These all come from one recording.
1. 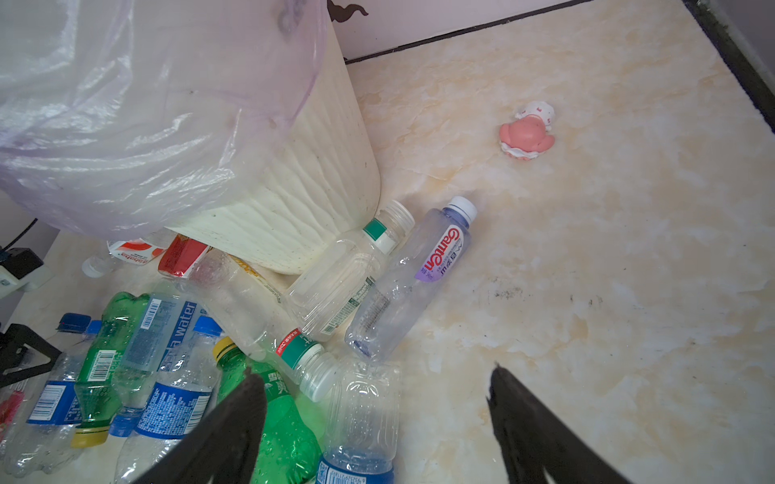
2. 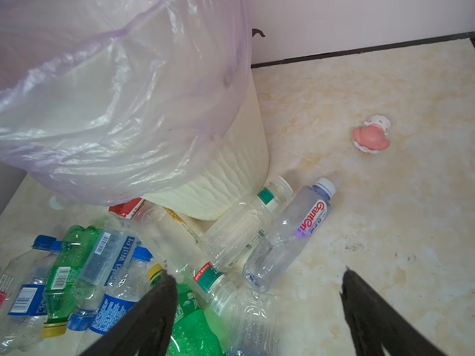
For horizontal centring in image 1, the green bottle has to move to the right.
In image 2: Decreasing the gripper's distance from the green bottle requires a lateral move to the left.
